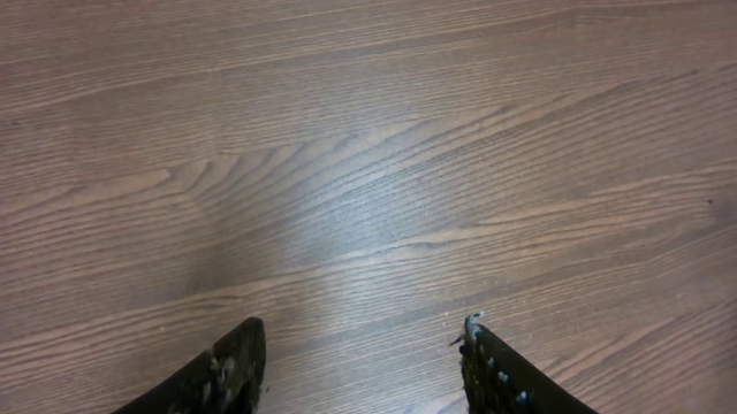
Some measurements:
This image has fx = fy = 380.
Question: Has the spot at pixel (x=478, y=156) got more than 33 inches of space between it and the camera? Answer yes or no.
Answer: no

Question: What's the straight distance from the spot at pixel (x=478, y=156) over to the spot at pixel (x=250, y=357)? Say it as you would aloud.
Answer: fifteen inches

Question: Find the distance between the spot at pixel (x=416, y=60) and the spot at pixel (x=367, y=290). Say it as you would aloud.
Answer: ten inches

